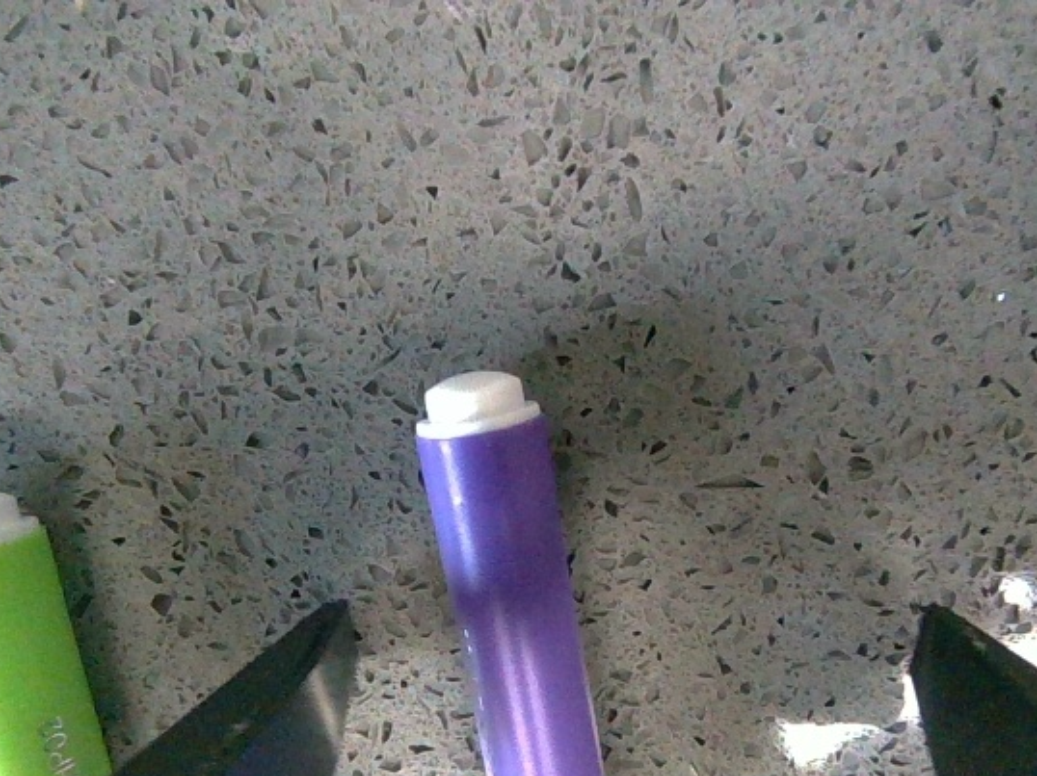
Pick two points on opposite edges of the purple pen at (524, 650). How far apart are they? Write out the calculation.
Actual size ≈ 1.4 cm
Opposite edges: (470, 660), (579, 642)
Size in the image = √((579 - 470)² + (660 - 642)²) = 110 px
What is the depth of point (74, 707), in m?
0.100
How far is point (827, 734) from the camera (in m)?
0.107
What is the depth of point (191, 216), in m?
0.095
